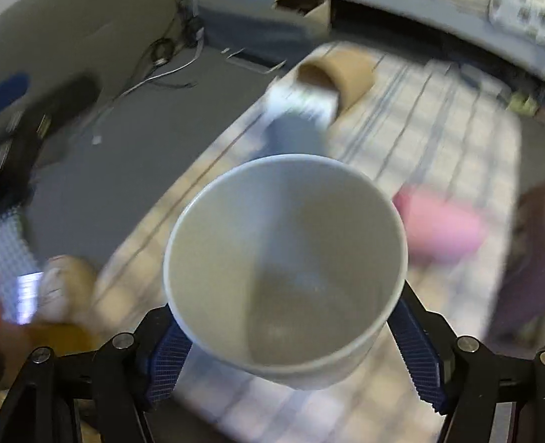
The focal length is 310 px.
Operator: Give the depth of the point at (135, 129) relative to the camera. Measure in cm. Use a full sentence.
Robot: The distance from the camera to the point at (135, 129) is 72.7 cm.
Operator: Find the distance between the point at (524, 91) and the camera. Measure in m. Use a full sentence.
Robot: In this image, the depth of the point at (524, 91) is roughly 1.064 m.
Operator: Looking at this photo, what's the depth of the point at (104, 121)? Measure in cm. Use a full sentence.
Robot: The depth of the point at (104, 121) is 76.0 cm.
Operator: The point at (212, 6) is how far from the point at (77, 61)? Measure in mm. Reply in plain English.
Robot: Straight-line distance, the point at (77, 61) to the point at (212, 6): 445 mm.
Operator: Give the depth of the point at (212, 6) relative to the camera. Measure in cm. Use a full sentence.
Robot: The depth of the point at (212, 6) is 77.5 cm.
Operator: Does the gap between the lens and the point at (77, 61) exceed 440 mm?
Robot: Yes
